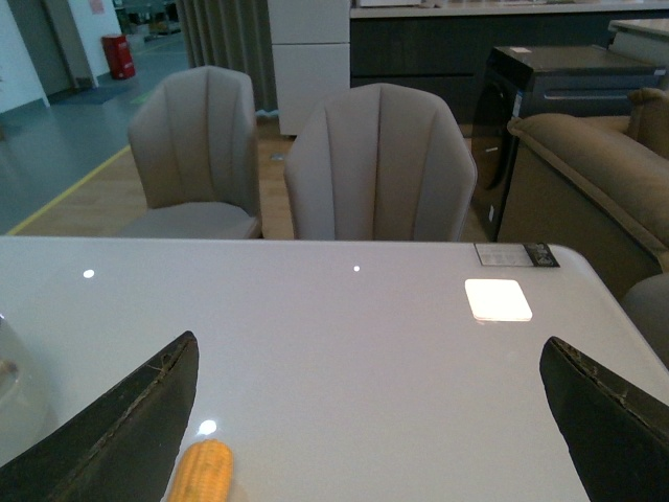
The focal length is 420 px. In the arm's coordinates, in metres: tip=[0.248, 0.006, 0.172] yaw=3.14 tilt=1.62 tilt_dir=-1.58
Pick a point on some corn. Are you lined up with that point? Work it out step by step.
Corn: pixel (201, 474)
Going straight down, the gripper lands: below the picture
Error right in the picture ≈ -0.136 m
Error up in the picture ≈ 0.162 m
Picture right, in the arm's axes = (cos(yaw), sin(yaw)) = (cos(3.14), sin(3.14)) = (-1.000, 0.002)
Picture up, in the arm's axes = (-sin(yaw), cos(yaw)) = (-0.002, -1.000)
Move = error right × picture right + error up × picture up = -0.136 × (-1.000, 0.002) + 0.162 × (-0.002, -1.000) = (0.136, -0.162) m
Goal = tip + move = (0.248, 0.006) + (0.136, -0.162) = (0.384, -0.156) m
Length of the move = √(0.136² + (-0.162)²) = 0.212 m
Lined up (within 0.02 m)? 0.212 ≥ 0.02, so no
